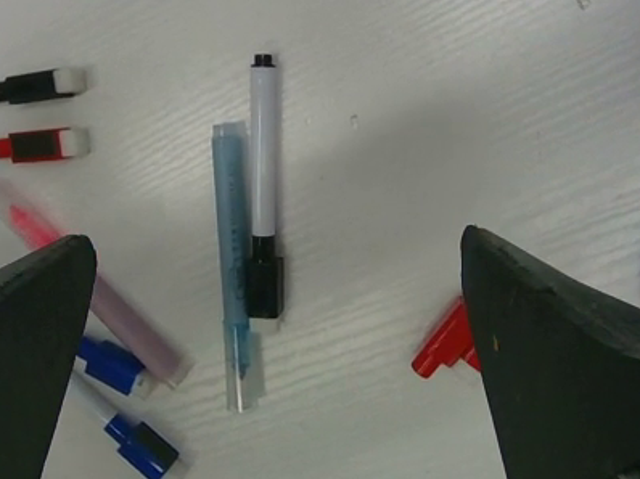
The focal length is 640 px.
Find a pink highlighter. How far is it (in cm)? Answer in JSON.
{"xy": [163, 360], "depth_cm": 26.9}
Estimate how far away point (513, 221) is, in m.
0.238
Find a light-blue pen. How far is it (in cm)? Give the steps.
Location: (227, 135)
Endpoints: (228, 122), (245, 410)
Size in pixels = √((245 - 228)² + (410 - 122)²) = 289 px
Real size ≈ 12.2 cm
Depth = focal length · real size / size in pixels = 640 · 12.2 / 289 = 27.0 cm
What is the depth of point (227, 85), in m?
0.254
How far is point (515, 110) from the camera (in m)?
0.233
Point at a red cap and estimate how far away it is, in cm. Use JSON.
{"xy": [449, 344], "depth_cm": 23.8}
